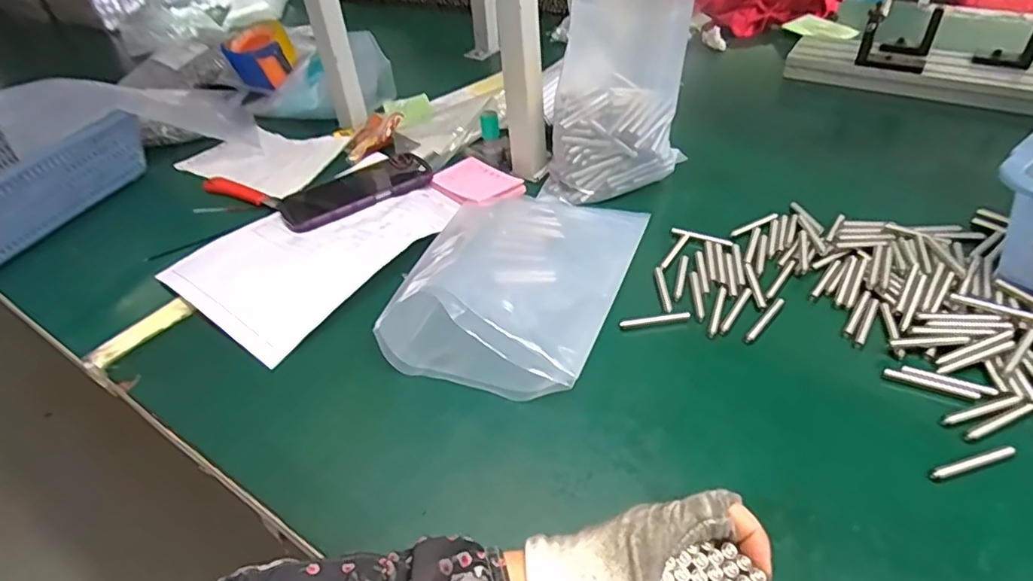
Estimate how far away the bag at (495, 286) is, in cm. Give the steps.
Opposite edges: (384, 357), (649, 216)
Real span ≈ 26.7 cm
Span in the image = √((649 − 384)² + (357 − 216)²) = 300 px
Focal length ≈ 590 px
Depth = focal length × real span ÷ span in the image = 590 × 26.7 ÷ 300 = 52.5 cm
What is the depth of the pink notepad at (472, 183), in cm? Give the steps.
Opposite edges: (430, 185), (524, 191)
Real span ≈ 10.6 cm
Span in the image = √((524 − 430)² + (191 − 185)²) = 94 px
Depth = focal length × real span ÷ span in the image = 590 × 10.6 ÷ 94 = 66.5 cm
